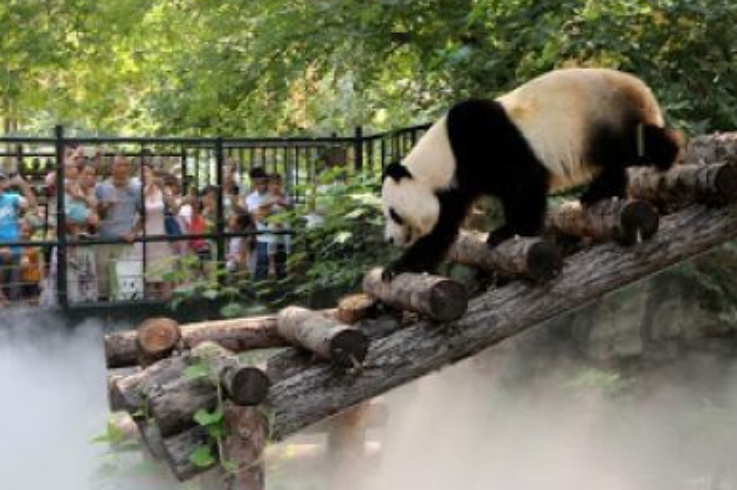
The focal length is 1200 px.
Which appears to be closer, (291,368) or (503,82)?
(291,368)

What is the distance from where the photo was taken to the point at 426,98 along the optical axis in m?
13.0

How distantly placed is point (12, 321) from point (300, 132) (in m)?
5.50

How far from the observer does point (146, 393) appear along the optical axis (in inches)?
244

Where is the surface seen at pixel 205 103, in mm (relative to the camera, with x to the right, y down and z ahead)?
(-1834, -1585, 13431)

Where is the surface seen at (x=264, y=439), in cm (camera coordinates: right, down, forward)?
(-52, 97, 591)

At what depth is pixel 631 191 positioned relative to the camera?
6.76 m

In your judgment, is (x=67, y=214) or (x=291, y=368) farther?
(x=67, y=214)

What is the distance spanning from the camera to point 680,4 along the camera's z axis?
34.1 feet

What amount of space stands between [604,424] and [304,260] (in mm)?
3331

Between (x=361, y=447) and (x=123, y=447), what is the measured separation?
63.4 inches

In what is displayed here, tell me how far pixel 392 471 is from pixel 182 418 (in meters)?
3.38

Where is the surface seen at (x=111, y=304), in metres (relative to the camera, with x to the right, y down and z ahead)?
(-2.44, 0.56, 11.28)

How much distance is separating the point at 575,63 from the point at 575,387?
283 cm

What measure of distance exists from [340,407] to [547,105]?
189 cm

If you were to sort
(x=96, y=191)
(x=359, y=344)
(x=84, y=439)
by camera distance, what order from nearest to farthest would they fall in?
(x=359, y=344)
(x=84, y=439)
(x=96, y=191)

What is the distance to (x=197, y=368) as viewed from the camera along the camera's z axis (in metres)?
5.93

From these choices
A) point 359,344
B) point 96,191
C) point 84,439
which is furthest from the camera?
point 96,191

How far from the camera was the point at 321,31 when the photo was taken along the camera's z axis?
12.1 metres

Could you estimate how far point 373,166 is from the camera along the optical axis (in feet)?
42.5

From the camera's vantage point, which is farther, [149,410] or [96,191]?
[96,191]

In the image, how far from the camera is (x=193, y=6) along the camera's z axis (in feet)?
44.6

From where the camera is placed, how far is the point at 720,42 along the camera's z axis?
10.8m
